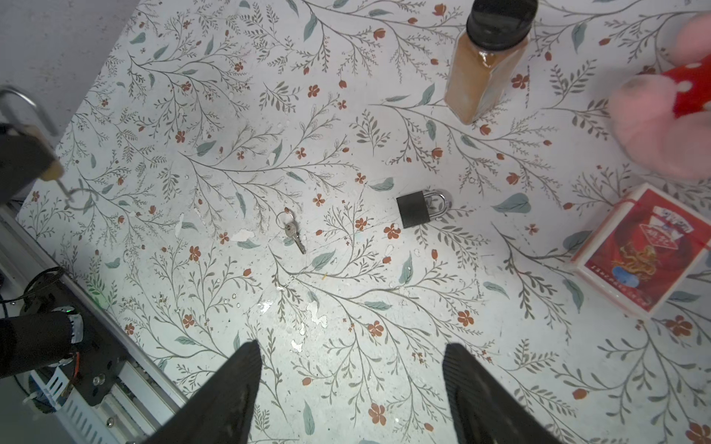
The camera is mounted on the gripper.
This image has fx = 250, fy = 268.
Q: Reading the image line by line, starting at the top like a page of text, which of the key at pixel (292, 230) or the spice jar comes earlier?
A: the spice jar
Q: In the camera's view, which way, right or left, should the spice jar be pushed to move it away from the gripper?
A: right
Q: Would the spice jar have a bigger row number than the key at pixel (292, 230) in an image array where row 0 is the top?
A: no
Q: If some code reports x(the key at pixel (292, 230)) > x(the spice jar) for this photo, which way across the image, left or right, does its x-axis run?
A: left
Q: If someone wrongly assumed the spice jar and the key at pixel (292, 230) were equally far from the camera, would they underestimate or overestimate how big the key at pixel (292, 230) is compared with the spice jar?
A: underestimate
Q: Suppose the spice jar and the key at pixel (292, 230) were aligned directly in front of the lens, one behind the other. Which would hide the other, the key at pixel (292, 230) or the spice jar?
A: the spice jar
